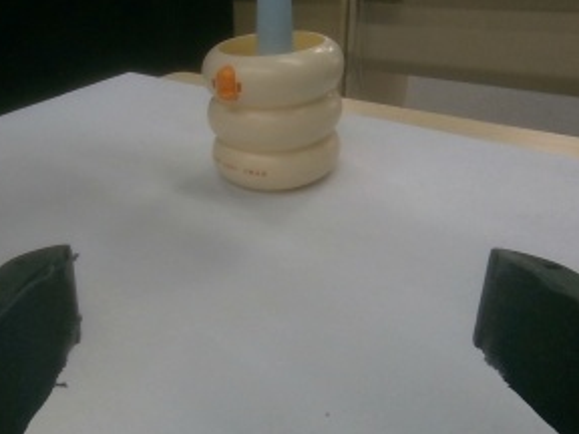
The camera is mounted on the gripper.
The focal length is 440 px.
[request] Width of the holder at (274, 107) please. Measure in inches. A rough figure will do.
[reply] 4 in
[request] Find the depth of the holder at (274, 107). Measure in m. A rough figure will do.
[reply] 0.30 m
